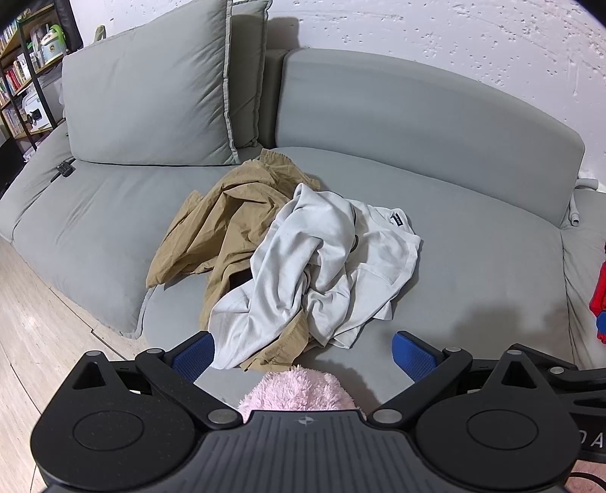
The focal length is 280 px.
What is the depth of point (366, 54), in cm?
56.7
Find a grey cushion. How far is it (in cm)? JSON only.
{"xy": [139, 103], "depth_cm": 54.5}
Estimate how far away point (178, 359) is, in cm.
9.9
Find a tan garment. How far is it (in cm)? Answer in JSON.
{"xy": [215, 231], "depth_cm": 42.1}
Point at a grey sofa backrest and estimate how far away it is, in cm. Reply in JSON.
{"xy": [415, 117], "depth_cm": 57.7}
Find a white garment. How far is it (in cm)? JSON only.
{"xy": [339, 257], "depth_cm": 35.7}
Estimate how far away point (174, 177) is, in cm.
65.7
